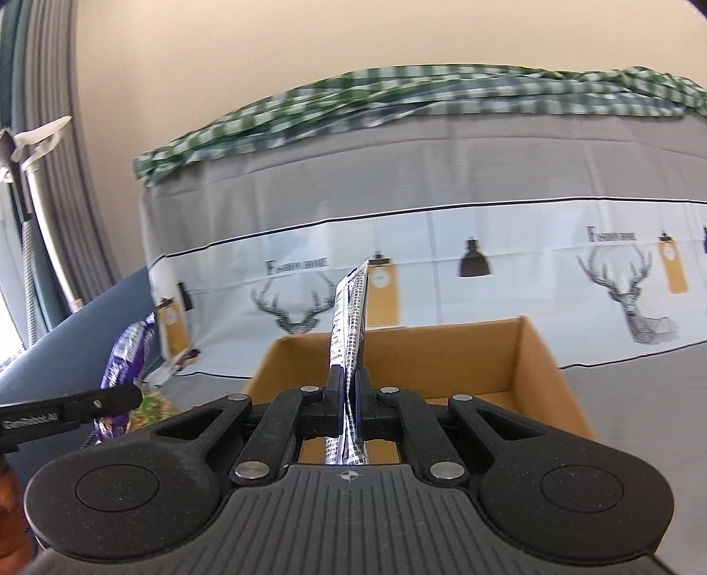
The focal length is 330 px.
For the purple bar seen at (126, 358) versus the point at (408, 473), closer to the camera is the point at (408, 473).
Depth-wise, of the point at (354, 101) and the point at (522, 446), the nearer is the point at (522, 446).
From the viewpoint of this photo, the point at (540, 84) is 0.46 m away.
The estimated depth of the deer-print cover seen at (485, 274) from the camera is 0.53 m.
The actual distance between the green checked cloth seen at (397, 93) and the deer-print cover seen at (485, 274) is close to 0.36 m.
Between the green checked cloth seen at (397, 93) and the point at (117, 101), the object deeper in the scene is the point at (117, 101).
The estimated depth of the point at (633, 285) from the camera is 0.44 m.
